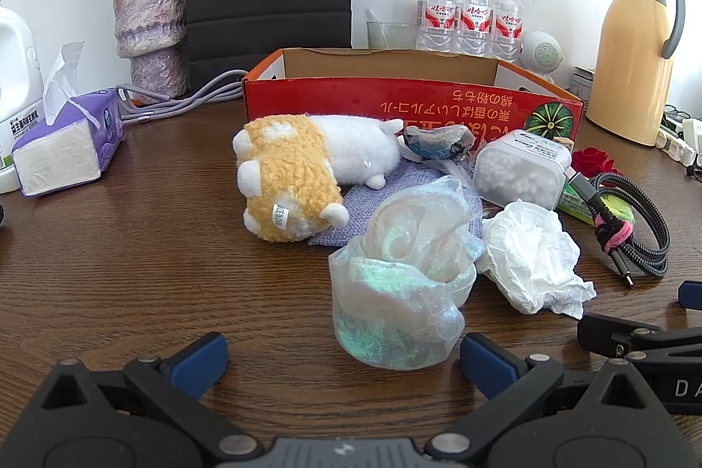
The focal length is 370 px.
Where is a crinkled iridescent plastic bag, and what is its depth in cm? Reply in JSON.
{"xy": [402, 279], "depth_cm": 12.3}
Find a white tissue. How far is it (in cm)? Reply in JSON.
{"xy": [530, 257], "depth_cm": 16.8}
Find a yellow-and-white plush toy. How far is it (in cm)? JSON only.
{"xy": [291, 158], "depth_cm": 19.2}
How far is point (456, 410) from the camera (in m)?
0.132
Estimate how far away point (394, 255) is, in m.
0.126
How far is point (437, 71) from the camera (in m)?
0.470
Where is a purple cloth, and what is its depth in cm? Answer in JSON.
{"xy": [361, 200], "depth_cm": 24.3}
